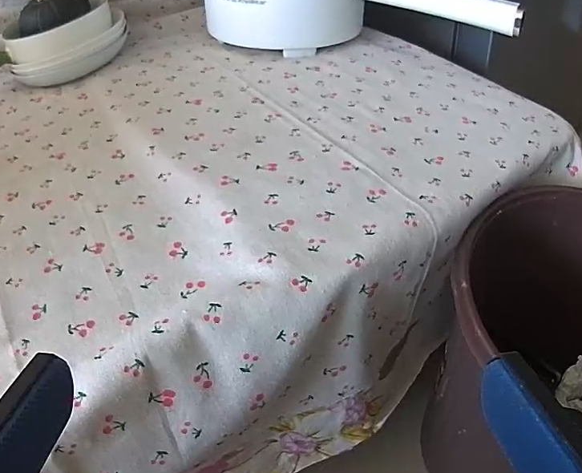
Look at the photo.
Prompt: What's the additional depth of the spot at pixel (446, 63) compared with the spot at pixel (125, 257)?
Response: Roughly 23.3 centimetres farther from the camera.

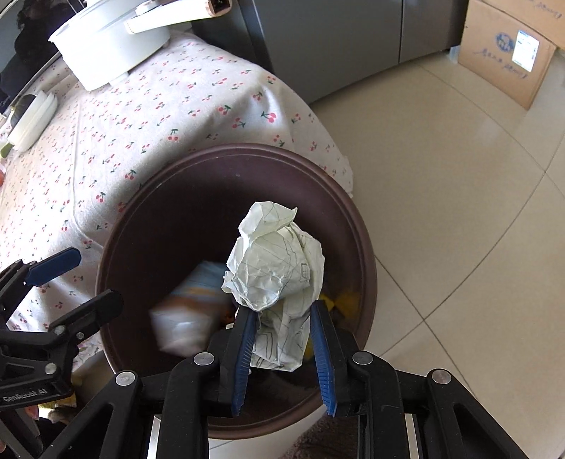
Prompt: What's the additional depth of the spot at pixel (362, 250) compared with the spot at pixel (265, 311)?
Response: Roughly 6.1 centimetres farther from the camera.

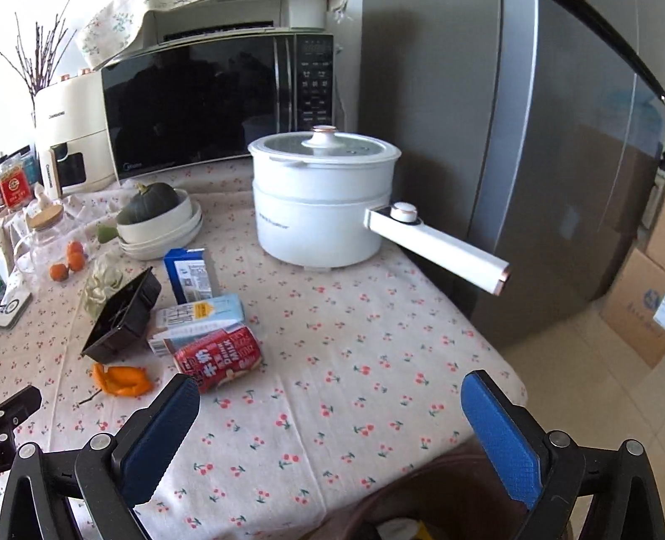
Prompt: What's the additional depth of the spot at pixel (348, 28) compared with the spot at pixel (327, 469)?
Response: Roughly 43.9 centimetres farther from the camera.

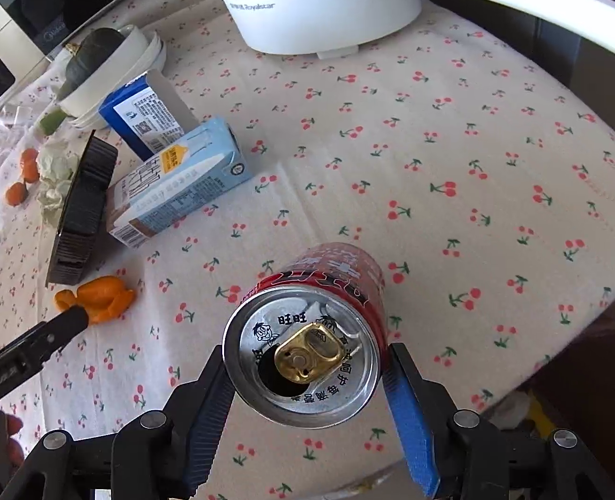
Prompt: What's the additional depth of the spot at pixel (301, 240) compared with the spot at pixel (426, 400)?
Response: Roughly 13.2 centimetres farther from the camera.

